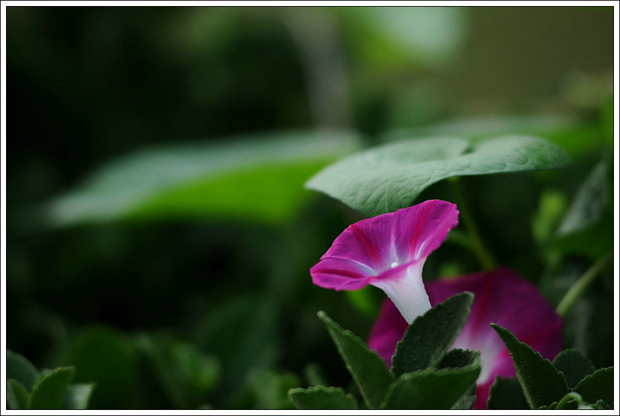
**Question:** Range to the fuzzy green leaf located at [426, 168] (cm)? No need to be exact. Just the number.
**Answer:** 27

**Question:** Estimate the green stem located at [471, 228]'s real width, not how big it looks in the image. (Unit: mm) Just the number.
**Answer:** 3

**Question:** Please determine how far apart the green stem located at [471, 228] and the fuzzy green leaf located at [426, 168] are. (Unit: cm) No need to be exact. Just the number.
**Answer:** 5

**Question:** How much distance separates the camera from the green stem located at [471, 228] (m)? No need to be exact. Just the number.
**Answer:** 0.31

